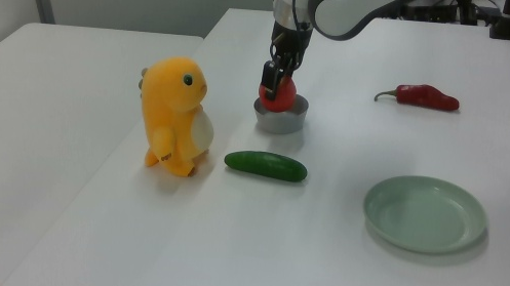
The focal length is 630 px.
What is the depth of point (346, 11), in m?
0.998
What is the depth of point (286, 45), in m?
1.197
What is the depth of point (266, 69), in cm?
121.9
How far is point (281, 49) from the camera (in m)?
1.208
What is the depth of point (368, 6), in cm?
98.7
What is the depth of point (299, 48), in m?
1.202
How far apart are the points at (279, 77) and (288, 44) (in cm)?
7.9
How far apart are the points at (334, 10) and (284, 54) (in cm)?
21.9
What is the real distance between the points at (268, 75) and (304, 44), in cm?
9.0
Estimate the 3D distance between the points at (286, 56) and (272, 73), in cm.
4.7
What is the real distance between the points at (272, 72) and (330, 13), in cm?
22.5
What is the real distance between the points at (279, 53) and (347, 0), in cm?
24.1
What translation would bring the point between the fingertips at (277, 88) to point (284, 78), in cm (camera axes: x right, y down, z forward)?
1.7, -2.4, 1.4
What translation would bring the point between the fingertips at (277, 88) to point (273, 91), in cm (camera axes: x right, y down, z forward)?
-1.4, 1.2, -4.0
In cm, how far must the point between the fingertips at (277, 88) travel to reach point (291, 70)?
4.8
